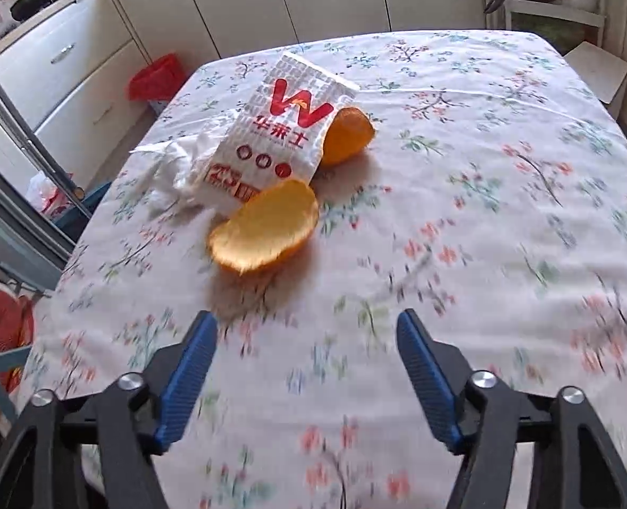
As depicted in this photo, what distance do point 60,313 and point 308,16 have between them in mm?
1245

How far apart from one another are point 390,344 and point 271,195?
0.11 meters

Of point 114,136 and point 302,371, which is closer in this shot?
point 302,371

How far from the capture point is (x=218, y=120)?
0.31 metres

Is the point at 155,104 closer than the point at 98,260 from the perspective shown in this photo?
No

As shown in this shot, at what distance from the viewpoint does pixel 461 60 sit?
0.892ft

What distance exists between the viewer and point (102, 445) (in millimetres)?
51

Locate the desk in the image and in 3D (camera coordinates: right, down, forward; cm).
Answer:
(492, 209), at (10.8, -2.6, 17.6)

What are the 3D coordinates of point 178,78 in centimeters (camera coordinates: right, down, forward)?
(-58.1, -75.0, 117.5)

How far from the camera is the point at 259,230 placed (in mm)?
192

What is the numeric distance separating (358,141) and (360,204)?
0.154 feet

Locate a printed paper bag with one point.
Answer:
(277, 134)

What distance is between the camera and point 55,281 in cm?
46.7

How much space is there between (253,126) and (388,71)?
0.564 ft

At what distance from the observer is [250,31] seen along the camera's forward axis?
1083 mm

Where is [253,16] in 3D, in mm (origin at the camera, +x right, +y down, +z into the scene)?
(-232, -933, 1026)

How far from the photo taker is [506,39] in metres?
0.28

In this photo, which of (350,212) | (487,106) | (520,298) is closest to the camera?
(520,298)

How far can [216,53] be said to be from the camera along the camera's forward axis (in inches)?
46.85
